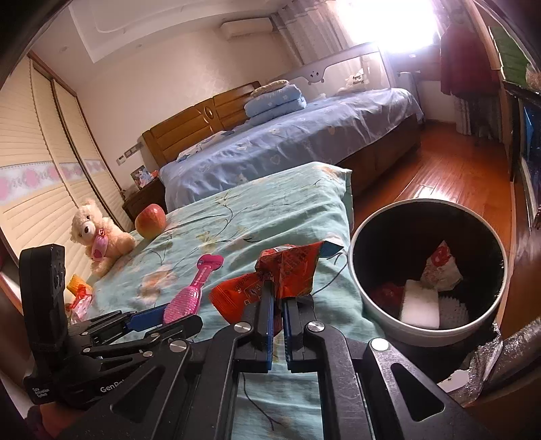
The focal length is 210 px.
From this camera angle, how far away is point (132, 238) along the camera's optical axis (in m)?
0.51

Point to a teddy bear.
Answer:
(98,234)

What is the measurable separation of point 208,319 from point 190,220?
0.32 m

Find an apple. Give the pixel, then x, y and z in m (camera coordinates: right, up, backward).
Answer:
[150, 221], at (-0.310, 0.028, -0.456)

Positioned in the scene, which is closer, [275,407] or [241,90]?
[275,407]

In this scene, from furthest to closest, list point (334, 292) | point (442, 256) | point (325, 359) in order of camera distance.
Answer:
point (442, 256) → point (334, 292) → point (325, 359)

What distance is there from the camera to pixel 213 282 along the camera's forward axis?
24.5 centimetres

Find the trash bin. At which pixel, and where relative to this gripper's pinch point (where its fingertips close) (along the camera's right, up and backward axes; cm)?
[375, 315], offset (8.7, -3.6, -2.7)

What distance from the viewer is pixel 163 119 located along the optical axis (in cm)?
208.0

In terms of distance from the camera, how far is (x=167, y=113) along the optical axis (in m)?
2.09

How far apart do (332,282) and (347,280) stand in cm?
1.5

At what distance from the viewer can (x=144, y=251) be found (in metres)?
0.45

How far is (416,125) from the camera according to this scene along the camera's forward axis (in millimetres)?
1212

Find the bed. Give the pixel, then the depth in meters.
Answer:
[271, 210], 0.344 meters

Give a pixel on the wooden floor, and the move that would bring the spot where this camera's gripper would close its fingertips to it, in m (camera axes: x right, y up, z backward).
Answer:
[440, 176], offset (1.035, 0.386, -0.839)

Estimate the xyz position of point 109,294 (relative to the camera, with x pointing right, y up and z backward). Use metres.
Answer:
(-0.374, -0.142, -0.346)

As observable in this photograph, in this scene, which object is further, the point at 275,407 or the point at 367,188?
the point at 367,188

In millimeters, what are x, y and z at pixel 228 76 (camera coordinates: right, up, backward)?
(-655, 2191, -2285)

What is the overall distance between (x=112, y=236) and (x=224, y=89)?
2726 millimetres

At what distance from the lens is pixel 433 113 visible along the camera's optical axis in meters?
1.54

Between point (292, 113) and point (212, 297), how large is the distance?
1.74m

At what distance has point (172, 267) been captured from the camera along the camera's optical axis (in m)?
0.33
